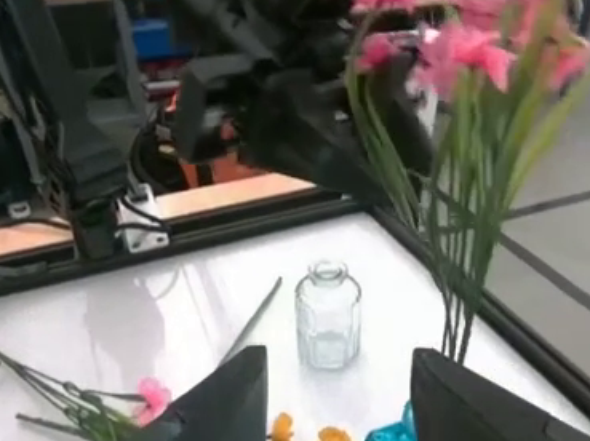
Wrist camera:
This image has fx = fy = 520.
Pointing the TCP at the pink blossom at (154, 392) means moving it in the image down.
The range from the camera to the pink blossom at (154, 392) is 37.5 cm.
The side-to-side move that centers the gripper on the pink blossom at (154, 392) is 11.3 cm to the left.
